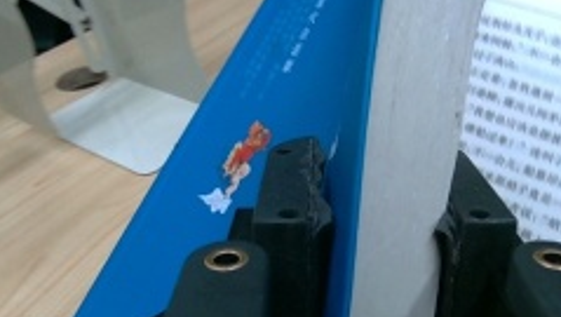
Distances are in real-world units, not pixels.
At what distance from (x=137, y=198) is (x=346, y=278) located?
0.897 feet

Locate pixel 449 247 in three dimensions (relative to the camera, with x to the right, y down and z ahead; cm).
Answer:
(2.6, 1.4, 7.7)

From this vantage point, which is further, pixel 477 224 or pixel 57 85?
pixel 57 85

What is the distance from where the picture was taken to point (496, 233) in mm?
75

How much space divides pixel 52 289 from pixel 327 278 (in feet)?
0.781

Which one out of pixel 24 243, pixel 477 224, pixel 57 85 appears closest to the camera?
pixel 477 224

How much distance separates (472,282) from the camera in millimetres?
76

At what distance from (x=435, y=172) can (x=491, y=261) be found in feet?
0.054

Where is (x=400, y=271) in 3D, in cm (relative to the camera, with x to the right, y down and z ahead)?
(1.9, 1.8, 7.9)

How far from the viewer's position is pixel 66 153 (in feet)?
1.263

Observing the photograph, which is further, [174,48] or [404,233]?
[174,48]

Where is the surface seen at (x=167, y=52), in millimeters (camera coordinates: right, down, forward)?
(-85, -80, 408)

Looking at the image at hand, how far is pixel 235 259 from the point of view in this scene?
0.078 meters

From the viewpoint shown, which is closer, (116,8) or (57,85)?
(116,8)

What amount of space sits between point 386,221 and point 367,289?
0.037ft

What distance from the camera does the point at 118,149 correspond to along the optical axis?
0.379 m

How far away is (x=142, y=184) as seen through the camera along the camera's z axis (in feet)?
1.129

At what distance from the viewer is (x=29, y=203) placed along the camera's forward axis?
0.343 m

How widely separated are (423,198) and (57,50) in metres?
0.536

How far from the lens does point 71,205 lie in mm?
336

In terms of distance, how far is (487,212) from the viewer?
0.077 metres

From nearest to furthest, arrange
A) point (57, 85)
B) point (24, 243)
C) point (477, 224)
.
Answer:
point (477, 224) < point (24, 243) < point (57, 85)
